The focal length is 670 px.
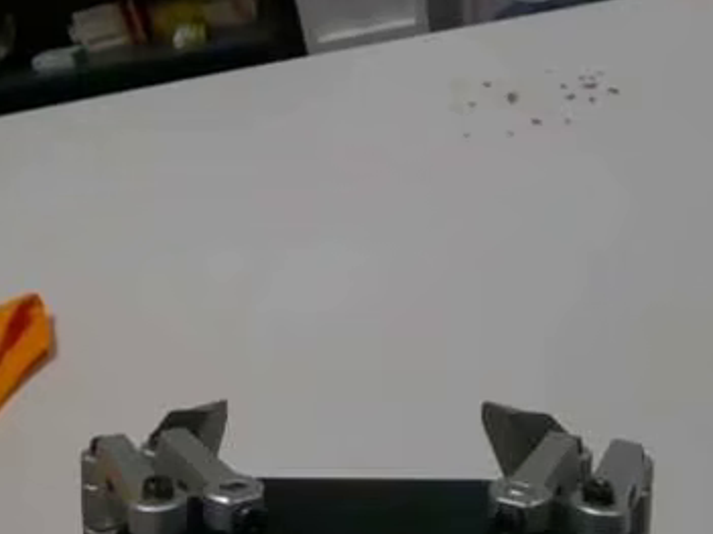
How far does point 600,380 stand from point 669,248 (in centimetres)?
9.7

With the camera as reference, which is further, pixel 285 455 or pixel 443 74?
pixel 443 74

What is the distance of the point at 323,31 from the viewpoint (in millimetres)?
1582

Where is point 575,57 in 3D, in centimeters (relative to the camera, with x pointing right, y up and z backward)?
(17.2, 16.5, -52.8)

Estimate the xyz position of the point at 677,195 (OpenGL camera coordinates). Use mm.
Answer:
(178, 40, -377)

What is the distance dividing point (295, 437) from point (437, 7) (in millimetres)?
1706

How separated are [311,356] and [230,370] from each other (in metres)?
0.04

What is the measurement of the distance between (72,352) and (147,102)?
331mm

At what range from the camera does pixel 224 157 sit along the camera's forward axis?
1.672ft

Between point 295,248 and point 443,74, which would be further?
point 443,74

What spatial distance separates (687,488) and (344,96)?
0.40 m

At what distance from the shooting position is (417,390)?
306mm

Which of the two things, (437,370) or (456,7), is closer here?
(437,370)

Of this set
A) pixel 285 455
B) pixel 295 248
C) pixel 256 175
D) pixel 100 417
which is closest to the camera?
pixel 285 455

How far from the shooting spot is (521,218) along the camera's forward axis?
1.273 feet

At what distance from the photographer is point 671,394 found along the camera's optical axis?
28.1cm

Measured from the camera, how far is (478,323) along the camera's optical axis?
1.084 feet

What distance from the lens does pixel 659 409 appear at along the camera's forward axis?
0.28 metres

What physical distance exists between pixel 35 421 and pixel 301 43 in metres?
1.52

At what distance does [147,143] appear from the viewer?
55.8 centimetres

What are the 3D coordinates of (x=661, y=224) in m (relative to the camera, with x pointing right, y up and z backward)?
(0.162, 0.023, -0.362)

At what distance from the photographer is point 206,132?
55.1 cm

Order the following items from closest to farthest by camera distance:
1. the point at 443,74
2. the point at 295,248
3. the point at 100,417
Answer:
the point at 100,417 → the point at 295,248 → the point at 443,74
